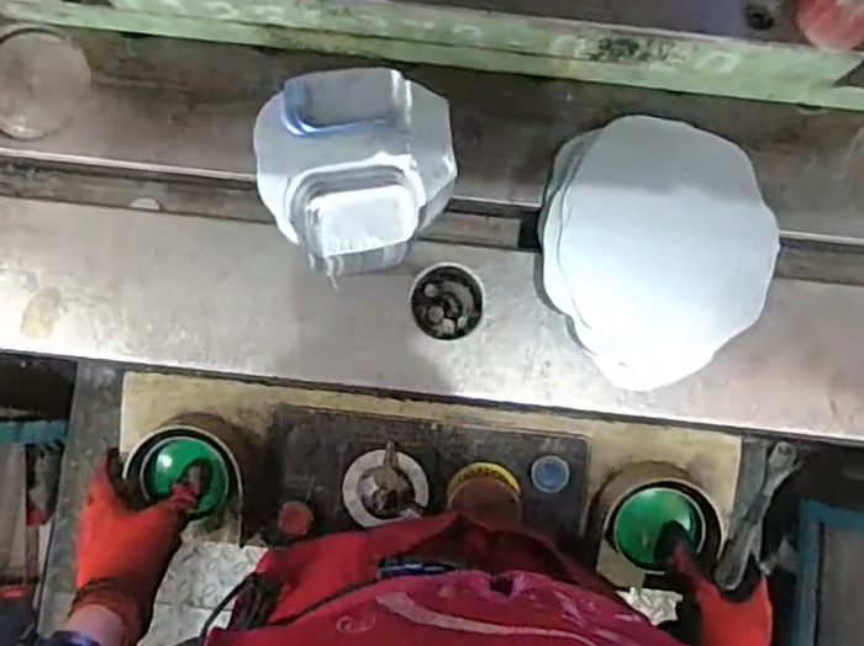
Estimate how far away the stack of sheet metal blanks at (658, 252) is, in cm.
54.7
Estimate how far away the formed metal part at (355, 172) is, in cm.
47.2
